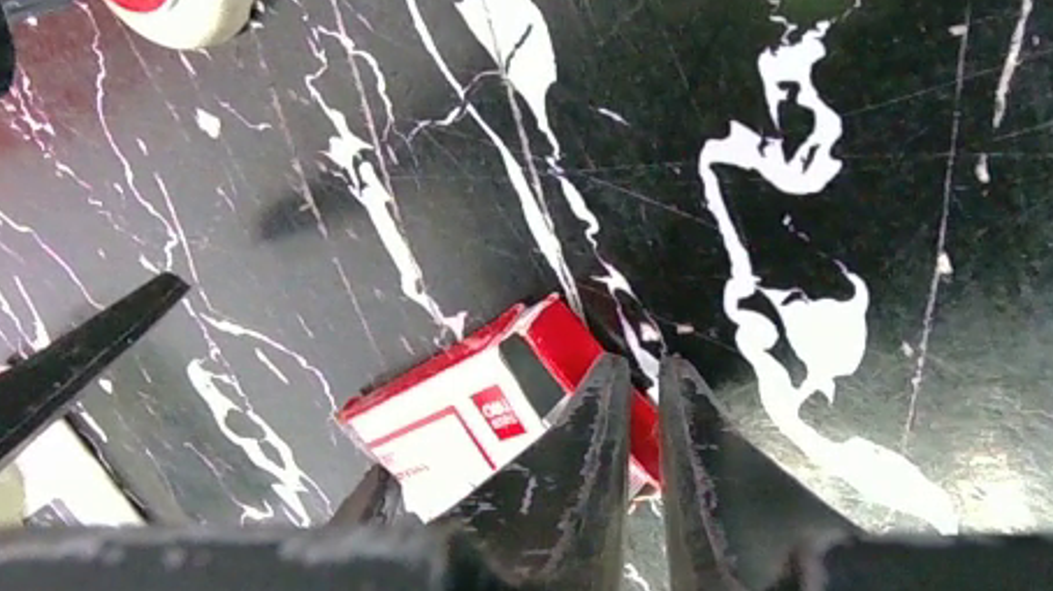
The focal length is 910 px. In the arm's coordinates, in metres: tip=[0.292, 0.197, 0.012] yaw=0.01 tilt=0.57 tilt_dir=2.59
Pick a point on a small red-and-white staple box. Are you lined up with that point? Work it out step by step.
Small red-and-white staple box: pixel (460, 413)
Where the gripper would land: (647, 385)
Offset right in the picture ≈ -0.032 m
Offset up in the picture ≈ -0.013 m
Picture right, in the arm's axes = (cos(yaw), sin(yaw)) = (cos(0.01), sin(0.01)) = (1.000, 0.010)
Picture up, in the arm's axes = (-sin(yaw), cos(yaw)) = (-0.010, 1.000)
Move = offset right * picture right + offset up * picture up = -0.032 * (1.000, 0.010) + (-0.013) * (-0.010, 1.000) = (-0.032, -0.013) m
Target = tip + move = (0.292, 0.197) + (-0.032, -0.013) = (0.260, 0.184) m
Distance to move = sqrt((-0.032)^2 + (-0.013)^2) = 0.035 m
Lined up (within 0.02 m)? 0.035 >= 0.02, so no
